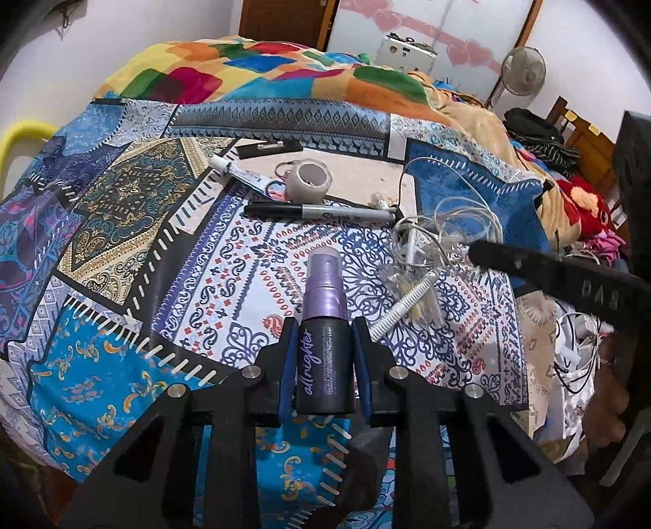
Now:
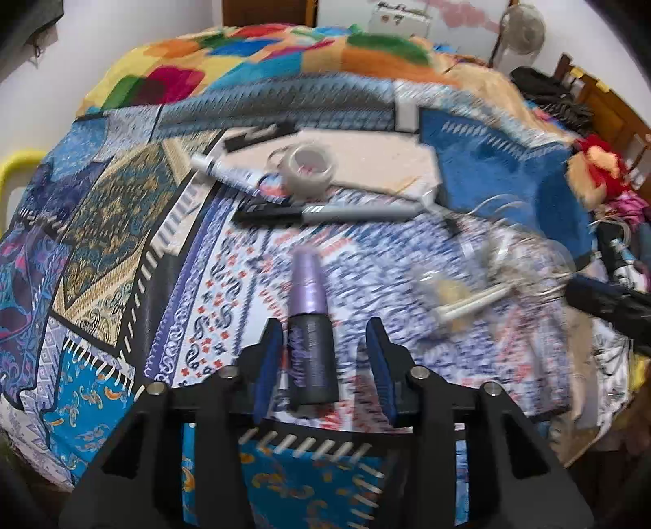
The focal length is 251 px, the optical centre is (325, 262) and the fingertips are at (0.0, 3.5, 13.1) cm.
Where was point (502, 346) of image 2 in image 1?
[460, 340]
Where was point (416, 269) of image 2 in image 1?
[388, 270]
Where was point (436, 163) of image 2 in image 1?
[416, 189]
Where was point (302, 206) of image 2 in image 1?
[300, 210]
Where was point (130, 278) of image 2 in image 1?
[145, 249]
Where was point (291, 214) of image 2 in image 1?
[291, 215]
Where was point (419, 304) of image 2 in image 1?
[388, 297]
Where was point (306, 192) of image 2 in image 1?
[305, 199]
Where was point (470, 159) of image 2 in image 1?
[448, 189]
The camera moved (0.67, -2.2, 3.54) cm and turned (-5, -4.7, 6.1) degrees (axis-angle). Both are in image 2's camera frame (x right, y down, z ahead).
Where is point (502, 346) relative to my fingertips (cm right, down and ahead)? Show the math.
Same point in image 1: (460, 340)
Lens distortion: too large to triangulate
Depth by eye ~ 13.3 cm
Right of the camera ~ 12.1 cm
Down from the camera ~ 5.7 cm
From the fingertips = (right, down, depth) - fingertips = (12.1, 5.7, 13.3) - (0.0, 3.5, 13.1) = (12.1, 2.2, 0.2) cm
Would closing now pinch that exact spot? no
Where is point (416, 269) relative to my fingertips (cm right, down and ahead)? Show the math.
Same point in image 1: (388, 270)
Lens distortion: small
Without the rotation = (388, 270) rotated by (5, 4.7, -6.1) degrees = (410, 240)
Parallax in y = 240 - 269 = -29 px
Pixels from centre = 240 - 262 = -22 px
Depth = (focal length * move down - pixels from centre * move ahead) / parallax = (251 * (-2.2) - (-22) * 3.54) / (-29) = (-552.2 - (-77.88)) / (-29) = -474.32 / (-29) = 16.4 cm
Right of the camera ~ 6.2 cm
Down from the camera ~ 0.5 cm
From the fingertips = (right, down, depth) - fingertips = (6.2, 0.5, 16.4) - (0.0, 3.5, 13.1) = (6.2, -3.0, 3.3) cm
Would closing now pinch that exact spot? no
